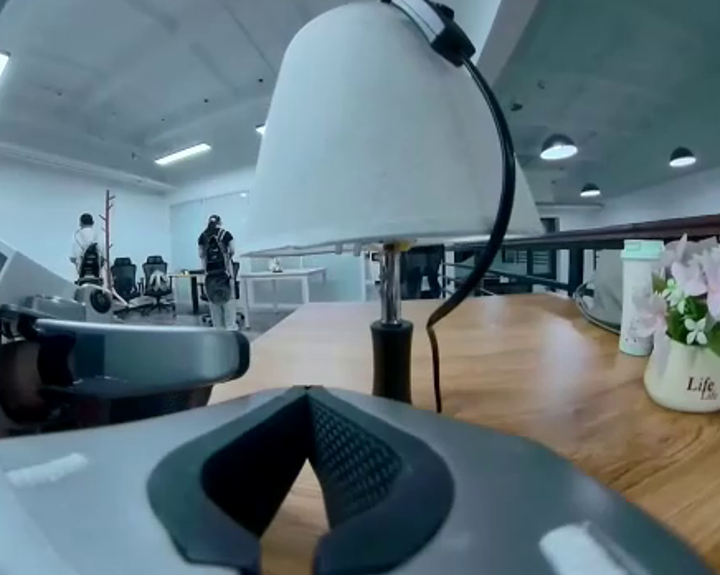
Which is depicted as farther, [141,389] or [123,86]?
[123,86]

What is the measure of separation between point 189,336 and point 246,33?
3554 millimetres

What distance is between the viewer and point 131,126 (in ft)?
8.949

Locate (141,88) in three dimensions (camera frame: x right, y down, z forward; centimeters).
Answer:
(-299.9, -283.9, 202.8)

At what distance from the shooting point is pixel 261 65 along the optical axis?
2400 millimetres

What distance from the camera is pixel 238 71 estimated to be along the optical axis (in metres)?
2.417

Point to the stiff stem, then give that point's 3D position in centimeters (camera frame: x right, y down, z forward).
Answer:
(392,339), at (2.7, 4.2, 20.5)

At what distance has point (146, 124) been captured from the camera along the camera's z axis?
2.855 metres

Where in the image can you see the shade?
[382, 123]

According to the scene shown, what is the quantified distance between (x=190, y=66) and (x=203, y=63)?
7.76 inches

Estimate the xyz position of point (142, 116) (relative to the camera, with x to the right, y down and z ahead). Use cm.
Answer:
(-353.7, -286.6, 260.9)

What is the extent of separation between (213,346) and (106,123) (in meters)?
5.520

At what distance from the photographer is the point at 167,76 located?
2036mm

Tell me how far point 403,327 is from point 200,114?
4966mm

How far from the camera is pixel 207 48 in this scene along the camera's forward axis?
184.6 cm

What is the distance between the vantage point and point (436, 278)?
3166mm

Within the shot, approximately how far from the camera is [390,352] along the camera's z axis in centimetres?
20.7
